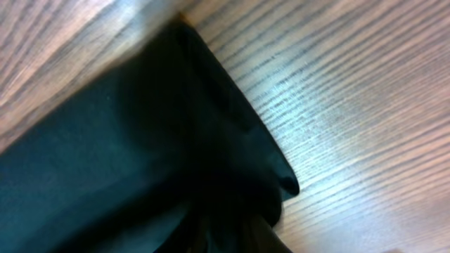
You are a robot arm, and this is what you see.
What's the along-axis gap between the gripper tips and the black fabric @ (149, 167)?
1.9 inches

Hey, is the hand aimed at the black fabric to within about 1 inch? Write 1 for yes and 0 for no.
0

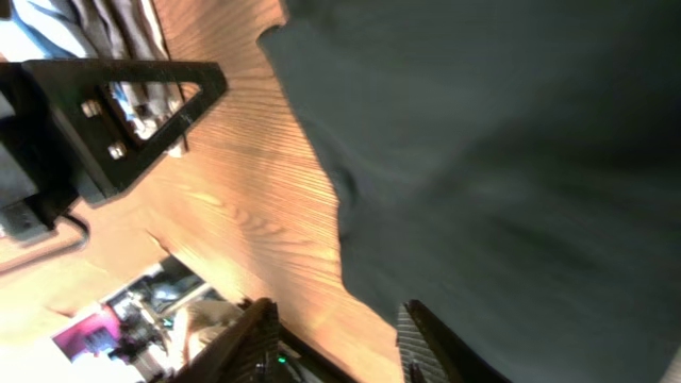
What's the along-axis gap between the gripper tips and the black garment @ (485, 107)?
3.8 inches

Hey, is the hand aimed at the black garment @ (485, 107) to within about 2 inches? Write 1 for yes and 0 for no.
0

